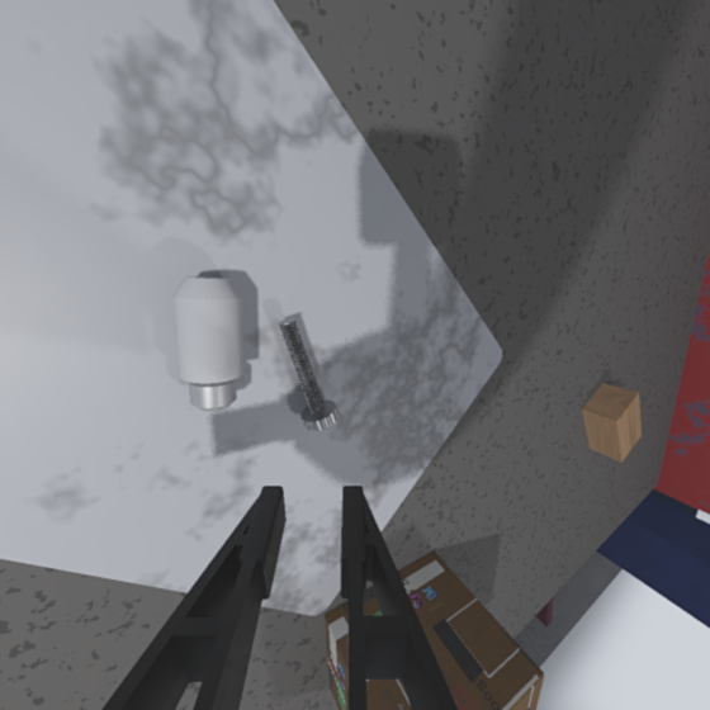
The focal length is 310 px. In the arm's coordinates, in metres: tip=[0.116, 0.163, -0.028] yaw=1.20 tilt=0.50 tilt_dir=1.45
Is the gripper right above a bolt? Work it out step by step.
Bolt: pixel (317, 410)
Where the gripper would land: (261, 411)
Error right in the image ≈ 0.024 m
Error up in the image ≈ 0.001 m
Image right, in the arm's axes = (cos(yaw), sin(yaw)) = (cos(1.20), sin(1.20)) = (0.362, 0.932)
Image up, in the arm's axes = (-sin(yaw), cos(yaw)) = (-0.932, 0.362)
Move = error right × image right + error up × image up = 0.024 × (0.362, 0.932) + 0.001 × (-0.932, 0.362) = (0.008, 0.023) m
Goal = tip + move = (0.116, 0.163) + (0.008, 0.023) = (0.124, 0.186) m
Distance to move = √(0.008² + 0.023²) = 0.024 m
Lined up (within 0.02 m)? 0.024 ≥ 0.02, so no
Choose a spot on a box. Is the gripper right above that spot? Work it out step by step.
Box: pixel (455, 642)
Where the gripper would land: (261, 411)
Error right in the image ≈ 0.097 m
Error up in the image ≈ -0.156 m
Image right, in the arm's axes = (cos(yaw), sin(yaw)) = (cos(1.20), sin(1.20)) = (0.362, 0.932)
Image up, in the arm's axes = (-sin(yaw), cos(yaw)) = (-0.932, 0.362)
Move = error right × image right + error up × image up = 0.097 × (0.362, 0.932) + (-0.156) × (-0.932, 0.362) = (0.181, 0.034) m
Goal = tip + move = (0.116, 0.163) + (0.181, 0.034) = (0.297, 0.197) m
Distance to move = √(0.181² + 0.034²) = 0.184 m
Lined up (within 0.02 m)? 0.184 ≥ 0.02, so no
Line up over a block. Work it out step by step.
Block: pixel (613, 421)
Where the gripper would land: (261, 411)
Error right in the image ≈ 0.328 m
Error up in the image ≈ -0.072 m
Image right, in the arm's axes = (cos(yaw), sin(yaw)) = (cos(1.20), sin(1.20)) = (0.362, 0.932)
Image up, in the arm's axes = (-sin(yaw), cos(yaw)) = (-0.932, 0.362)
Move = error right × image right + error up × image up = 0.328 × (0.362, 0.932) + (-0.072) × (-0.932, 0.362) = (0.186, 0.280) m
Goal = tip + move = (0.116, 0.163) + (0.186, 0.280) = (0.302, 0.443) m
Distance to move = √(0.186² + 0.280²) = 0.336 m
Lined up already (within 0.02 m)? 0.336 ≥ 0.02, so no
